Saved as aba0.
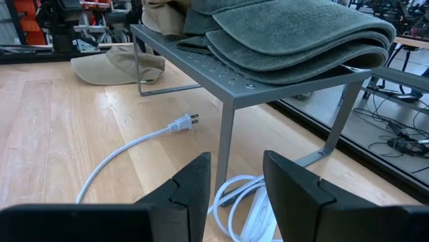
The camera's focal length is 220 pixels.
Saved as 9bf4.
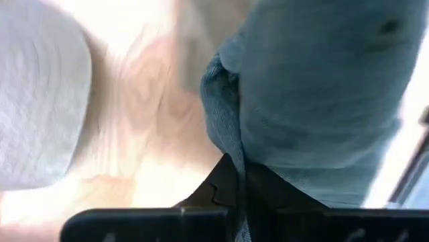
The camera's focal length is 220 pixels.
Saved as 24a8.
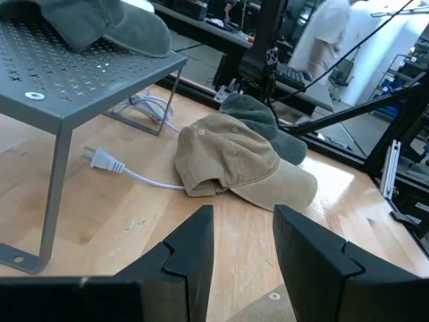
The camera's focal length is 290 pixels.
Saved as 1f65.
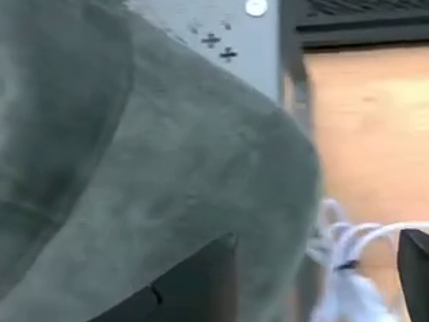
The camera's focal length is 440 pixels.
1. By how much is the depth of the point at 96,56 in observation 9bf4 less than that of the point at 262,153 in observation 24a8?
25.5 centimetres
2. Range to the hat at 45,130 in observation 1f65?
14.4 centimetres
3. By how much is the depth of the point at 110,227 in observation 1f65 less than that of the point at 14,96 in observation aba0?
26.3 centimetres
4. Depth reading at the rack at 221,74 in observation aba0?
21.3 centimetres
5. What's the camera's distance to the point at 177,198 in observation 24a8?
36.4 centimetres
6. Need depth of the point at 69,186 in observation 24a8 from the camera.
31.3 centimetres
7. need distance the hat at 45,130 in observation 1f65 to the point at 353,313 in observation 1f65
20.4 centimetres
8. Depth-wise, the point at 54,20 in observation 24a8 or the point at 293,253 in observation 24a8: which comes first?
The point at 293,253 in observation 24a8
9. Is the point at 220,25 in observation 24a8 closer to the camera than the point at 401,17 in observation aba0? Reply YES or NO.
YES
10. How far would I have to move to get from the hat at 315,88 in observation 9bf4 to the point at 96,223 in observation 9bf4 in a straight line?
10.6 centimetres
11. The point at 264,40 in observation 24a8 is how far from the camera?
65.0 centimetres
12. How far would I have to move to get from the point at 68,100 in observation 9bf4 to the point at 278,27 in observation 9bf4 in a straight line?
13.9 centimetres
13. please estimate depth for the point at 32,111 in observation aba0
37.3 centimetres
